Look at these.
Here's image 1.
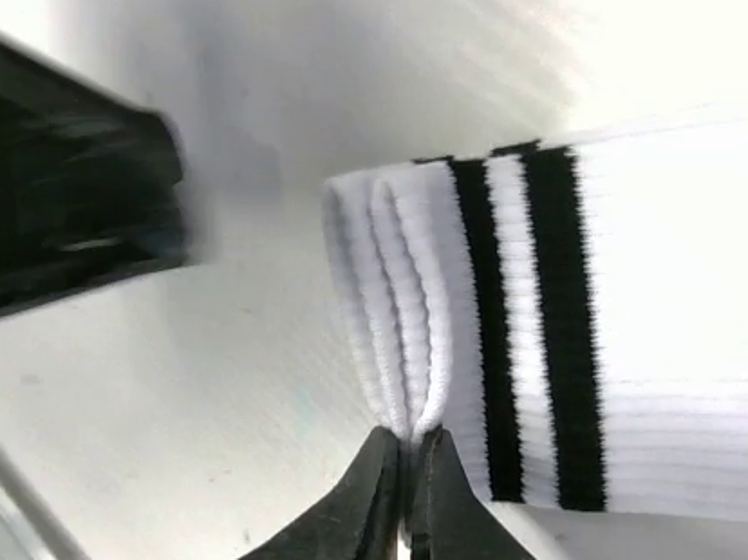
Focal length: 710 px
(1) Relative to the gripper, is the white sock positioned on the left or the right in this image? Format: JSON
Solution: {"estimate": "right"}
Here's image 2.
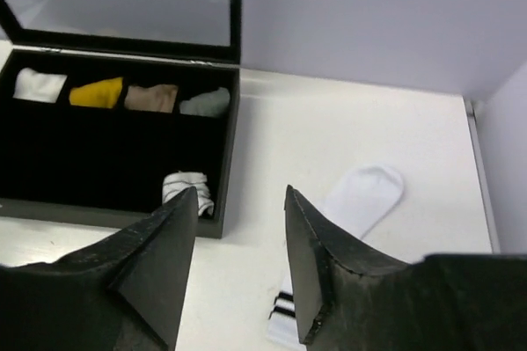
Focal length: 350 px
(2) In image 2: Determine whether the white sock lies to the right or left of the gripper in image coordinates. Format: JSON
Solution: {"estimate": "left"}
